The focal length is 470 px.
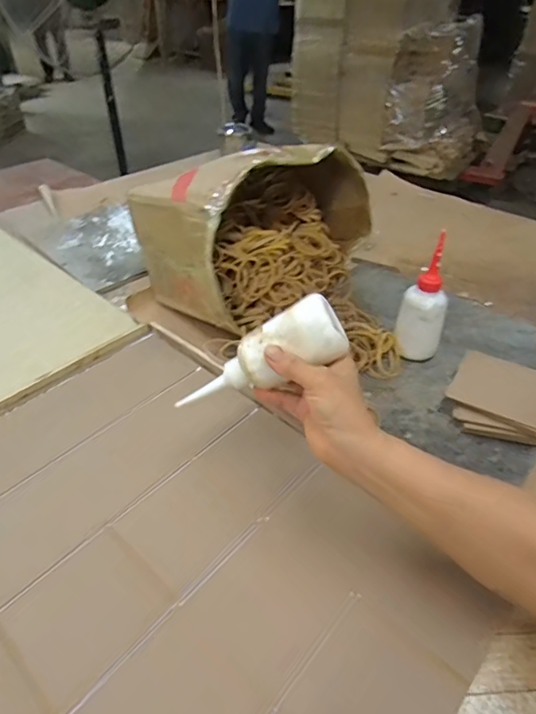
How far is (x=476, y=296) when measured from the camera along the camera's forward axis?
0.80 meters

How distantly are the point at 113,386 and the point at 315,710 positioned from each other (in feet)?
1.38

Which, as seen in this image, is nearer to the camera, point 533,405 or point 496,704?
point 496,704

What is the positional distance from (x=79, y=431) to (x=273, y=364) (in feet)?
0.93

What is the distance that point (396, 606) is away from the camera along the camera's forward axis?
39.0cm

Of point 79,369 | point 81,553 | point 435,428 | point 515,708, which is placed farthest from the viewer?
point 79,369

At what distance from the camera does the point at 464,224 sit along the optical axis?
1.04 metres

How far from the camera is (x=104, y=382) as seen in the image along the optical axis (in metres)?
0.61

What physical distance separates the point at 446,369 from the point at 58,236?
765mm

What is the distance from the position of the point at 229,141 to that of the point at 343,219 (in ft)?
1.99

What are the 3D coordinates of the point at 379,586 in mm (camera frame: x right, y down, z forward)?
(96, 197, 400)

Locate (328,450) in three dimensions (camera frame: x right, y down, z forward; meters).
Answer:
(0.050, 0.077, 0.383)

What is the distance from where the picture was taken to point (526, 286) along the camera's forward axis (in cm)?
81.4

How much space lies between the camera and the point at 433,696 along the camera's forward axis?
0.35 metres

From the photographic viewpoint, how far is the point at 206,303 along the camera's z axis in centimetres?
62.8

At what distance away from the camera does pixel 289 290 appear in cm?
65.3

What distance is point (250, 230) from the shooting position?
65.7 cm

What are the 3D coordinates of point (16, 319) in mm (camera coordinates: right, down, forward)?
(-379, -57, 701)

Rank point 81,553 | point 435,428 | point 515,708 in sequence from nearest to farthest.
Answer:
1. point 515,708
2. point 81,553
3. point 435,428

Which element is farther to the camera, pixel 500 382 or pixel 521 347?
pixel 521 347

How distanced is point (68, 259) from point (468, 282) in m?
0.73

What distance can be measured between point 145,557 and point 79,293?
48.7 cm

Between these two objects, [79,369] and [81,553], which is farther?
[79,369]
